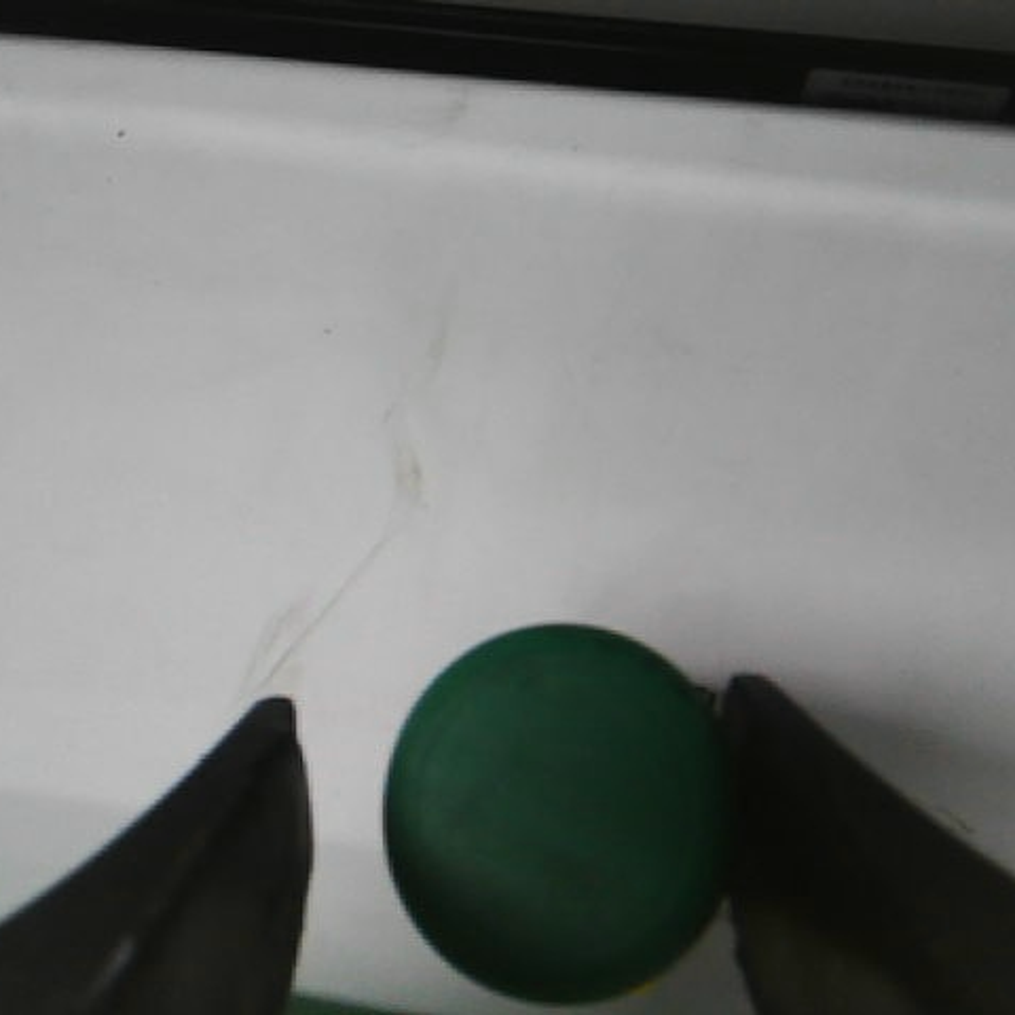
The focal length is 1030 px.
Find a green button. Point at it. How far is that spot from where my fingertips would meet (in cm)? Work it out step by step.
Where the fingertips would meet: at (523, 766), depth: about 11.7 cm
Green button: at (555, 823), depth: about 10.2 cm
Ahead = object depth - fingertip depth = 10.2 - 11.7 = -1.5 cm
Right of the fingertips: about 0.3 cm
Down from the fingertips: about 0.1 cm
Straight-line distance = sqrt(ahead^2 + right^2 + down^2) = sqrt((-1.5)^2 + 0.3^2 + 0.1^2) = 1.5 cm
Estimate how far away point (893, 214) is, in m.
0.197
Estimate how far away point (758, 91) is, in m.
0.206
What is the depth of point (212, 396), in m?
0.199
